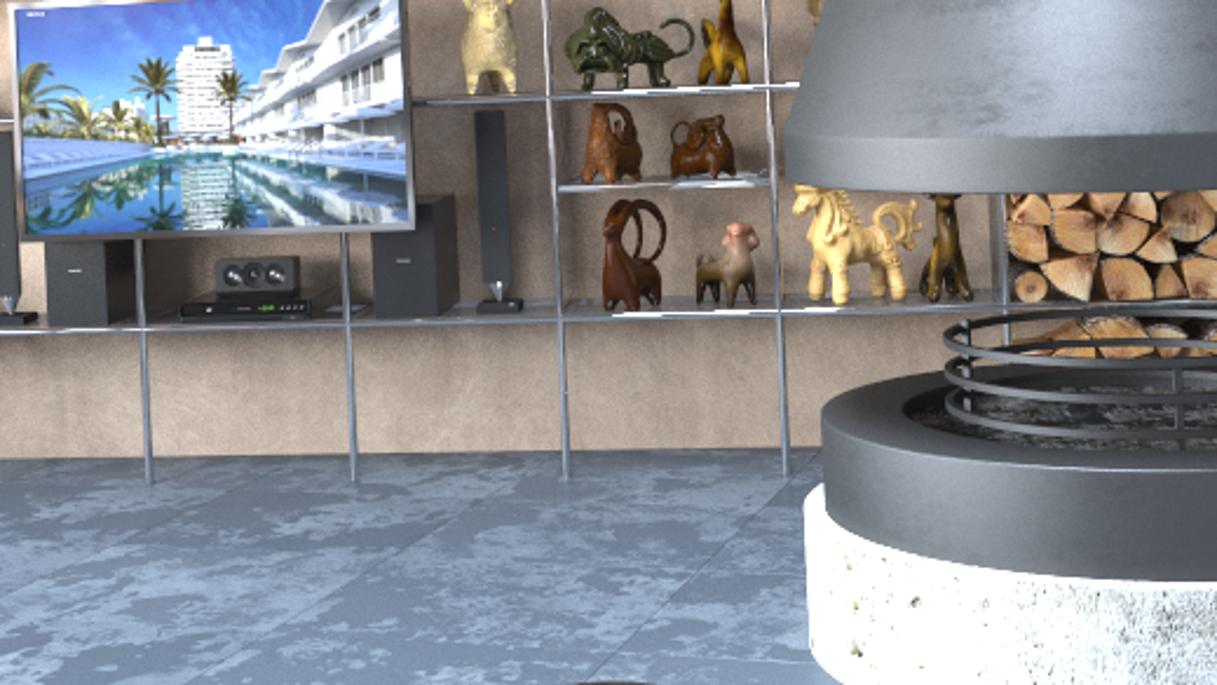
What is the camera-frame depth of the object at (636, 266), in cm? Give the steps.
Opposite edges: (637, 198), (635, 311)
Actual span parallel to the image plane ≈ 29.6 cm
Span in the image = √((637 − 635)² + (311 − 198)²) = 113 px
Focal length ≈ 2080 px
Distance from the camera = focal length × actual span / span in the image = 2080 × 29.6 / 113 = 544.8 cm
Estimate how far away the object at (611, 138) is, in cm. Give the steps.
Opposite edges: (611, 103), (611, 183)
Actual span parallel to the image plane ≈ 21.3 cm
Span in the image = 183 − 103 = 80 px
Distance from the camera = focal length × actual span / span in the image = 2080 × 21.3 / 80 = 553.8 cm
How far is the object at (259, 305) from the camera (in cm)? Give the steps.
Opposite edges: (180, 308), (339, 305)
Actual span parallel to the image plane ≈ 43.5 cm
Span in the image = √((339 − 180)² + (308 − 305)²) = 159 px
Distance from the camera = focal length × actual span / span in the image = 2080 × 43.5 / 159 = 569.1 cm
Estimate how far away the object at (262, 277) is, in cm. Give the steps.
Opposite edges: (213, 278), (300, 276)
Actual span parallel to the image plane ≈ 23.6 cm
Span in the image = √((300 − 213)² + (278 − 276)²) = 87 px
Distance from the camera = focal length × actual span / span in the image = 2080 × 23.6 / 87 = 564.2 cm
